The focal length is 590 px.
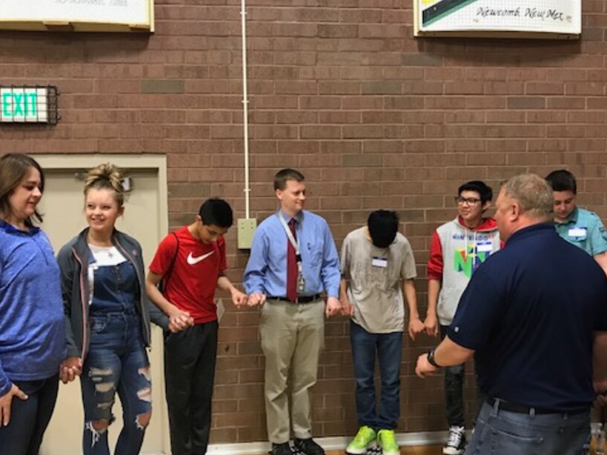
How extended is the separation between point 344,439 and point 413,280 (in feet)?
3.67

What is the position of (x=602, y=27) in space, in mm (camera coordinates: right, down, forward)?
(1976, -1321, 3820)

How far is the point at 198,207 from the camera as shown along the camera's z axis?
12.1 feet

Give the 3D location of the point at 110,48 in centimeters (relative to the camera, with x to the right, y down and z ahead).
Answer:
(-117, -108, 362)

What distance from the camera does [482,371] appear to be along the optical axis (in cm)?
189

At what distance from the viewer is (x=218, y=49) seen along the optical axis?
12.0 feet

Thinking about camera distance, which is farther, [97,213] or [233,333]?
[233,333]

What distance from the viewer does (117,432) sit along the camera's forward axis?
3745mm

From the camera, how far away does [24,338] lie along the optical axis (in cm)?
215

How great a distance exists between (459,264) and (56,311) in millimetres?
2117

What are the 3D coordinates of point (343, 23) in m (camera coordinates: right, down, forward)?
(0.25, -1.29, 3.71)

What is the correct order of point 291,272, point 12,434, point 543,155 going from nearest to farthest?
point 12,434 < point 291,272 < point 543,155

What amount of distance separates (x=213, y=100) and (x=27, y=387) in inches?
81.9

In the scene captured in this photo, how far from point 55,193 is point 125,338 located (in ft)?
5.15

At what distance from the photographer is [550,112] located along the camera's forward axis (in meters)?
3.82

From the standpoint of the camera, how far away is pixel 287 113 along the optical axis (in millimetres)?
3702

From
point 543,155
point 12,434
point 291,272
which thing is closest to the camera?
point 12,434

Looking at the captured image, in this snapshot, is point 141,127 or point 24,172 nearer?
point 24,172

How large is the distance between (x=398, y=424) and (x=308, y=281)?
1.27 m

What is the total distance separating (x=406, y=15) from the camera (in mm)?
3740

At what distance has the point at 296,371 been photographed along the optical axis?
3.32 meters

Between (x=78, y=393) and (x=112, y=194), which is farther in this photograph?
(x=78, y=393)

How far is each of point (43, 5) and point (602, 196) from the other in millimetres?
3700
